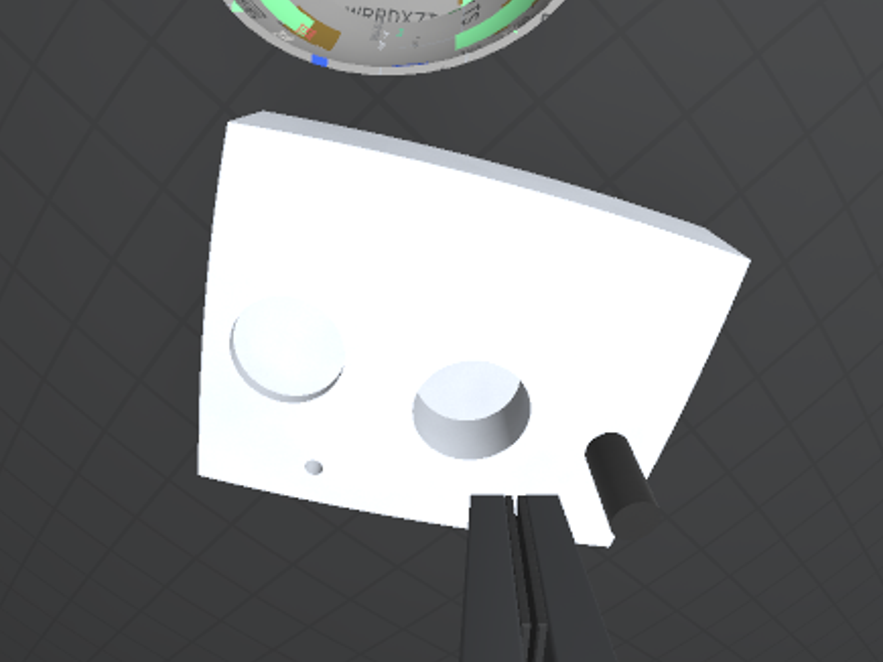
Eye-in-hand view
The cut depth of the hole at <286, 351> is 0.004m.
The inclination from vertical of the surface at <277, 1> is 21°.
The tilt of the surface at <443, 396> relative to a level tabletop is 0°.
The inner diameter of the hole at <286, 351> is 0.038m.
